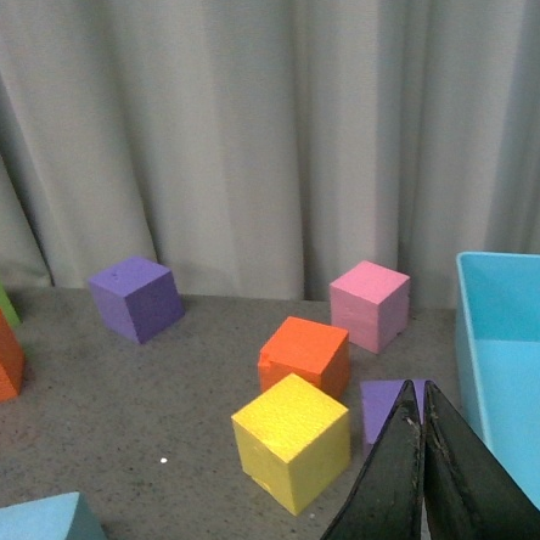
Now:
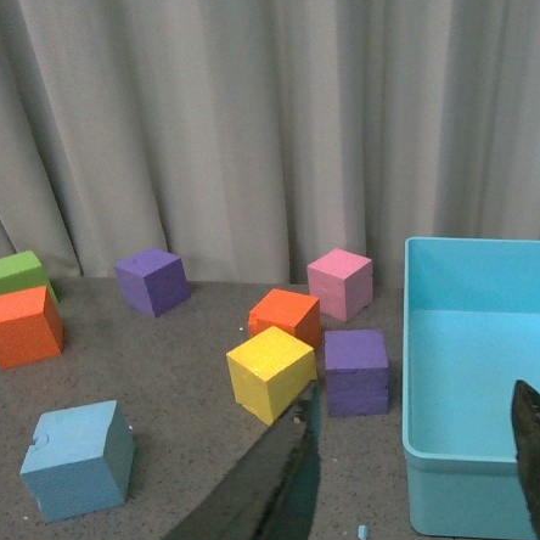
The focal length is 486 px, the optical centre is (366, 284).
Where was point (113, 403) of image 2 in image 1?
[75, 495]
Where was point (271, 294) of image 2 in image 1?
[287, 325]
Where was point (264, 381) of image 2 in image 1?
[285, 462]
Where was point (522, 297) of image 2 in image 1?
out of view
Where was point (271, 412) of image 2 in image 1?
[293, 502]
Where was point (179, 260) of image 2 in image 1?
[169, 274]
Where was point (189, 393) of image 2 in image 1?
[181, 457]
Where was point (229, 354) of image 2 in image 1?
[235, 417]
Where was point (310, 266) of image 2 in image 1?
[334, 285]
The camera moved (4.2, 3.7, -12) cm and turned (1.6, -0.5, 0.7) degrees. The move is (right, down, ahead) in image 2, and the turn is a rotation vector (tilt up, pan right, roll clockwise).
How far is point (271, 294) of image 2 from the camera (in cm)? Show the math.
Match in image 1: (287, 325)
Lens distortion: small
Corrected for the turn = (287, 325) rotated by (-1.6, 0.5, -0.7) degrees = (292, 340)
Parallax in y = 340 − 294 = 46 px
Pixels from centre = 340 − 284 = 56 px
Depth = (focal length × move down − pixels from centre × move ahead) / parallax = (486 × 3.7 − 56 × (-12)) / 46 = (1798.2 − (-672)) / 46 = 2470.2 / 46 = 53.7 cm
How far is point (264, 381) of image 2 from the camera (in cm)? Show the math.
Match in image 1: (285, 462)
Lens distortion: small
Corrected for the turn = (285, 462) rotated by (-1.6, 0.5, -0.7) degrees = (291, 478)
Parallax in y = 478 − 381 = 97 px
Pixels from centre = 478 − 284 = 194 px
Depth = (focal length × move down − pixels from centre × move ahead) / parallax = (486 × 3.7 − 194 × (-12)) / 97 = (1798.2 − (-2328)) / 97 = 4126.2 / 97 = 42.5 cm
